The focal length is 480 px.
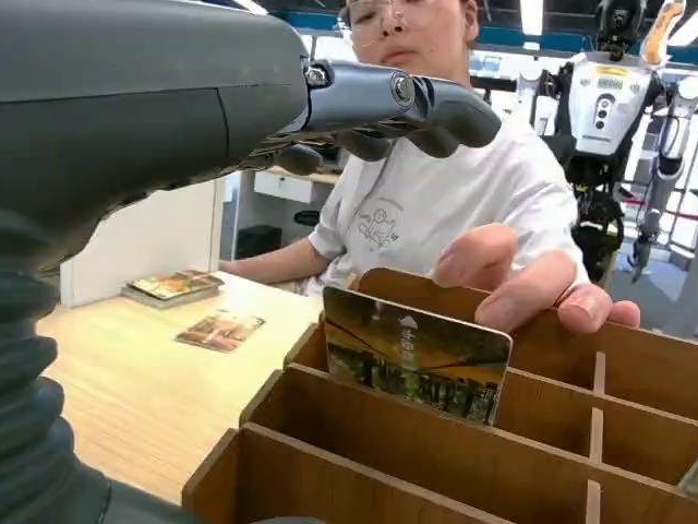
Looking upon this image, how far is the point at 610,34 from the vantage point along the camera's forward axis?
1723mm

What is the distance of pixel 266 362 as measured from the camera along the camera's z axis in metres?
0.398

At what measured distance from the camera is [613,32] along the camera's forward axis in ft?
5.636

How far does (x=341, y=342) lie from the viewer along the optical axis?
0.137 metres

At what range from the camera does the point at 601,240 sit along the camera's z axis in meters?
1.816
